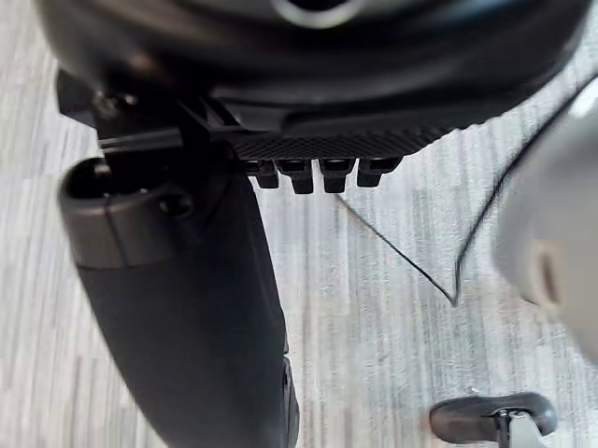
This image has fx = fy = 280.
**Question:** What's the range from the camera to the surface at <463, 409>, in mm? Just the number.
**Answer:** 461

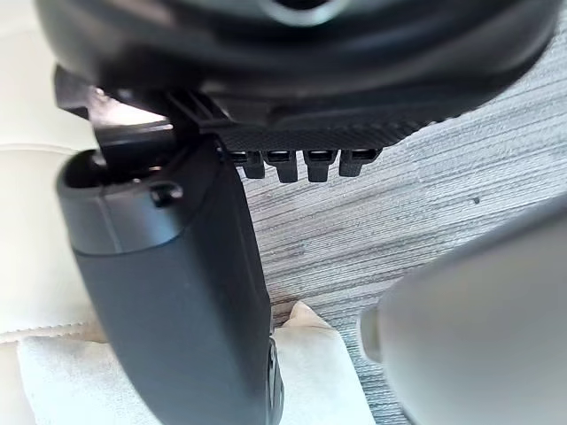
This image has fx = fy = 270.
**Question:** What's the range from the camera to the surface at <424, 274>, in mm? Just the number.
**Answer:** 82

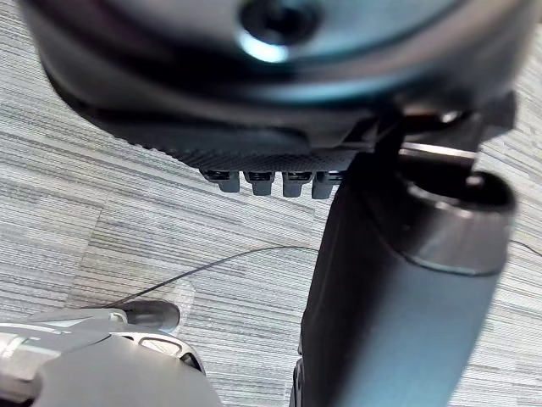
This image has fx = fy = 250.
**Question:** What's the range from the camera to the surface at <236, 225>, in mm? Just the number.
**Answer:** 572

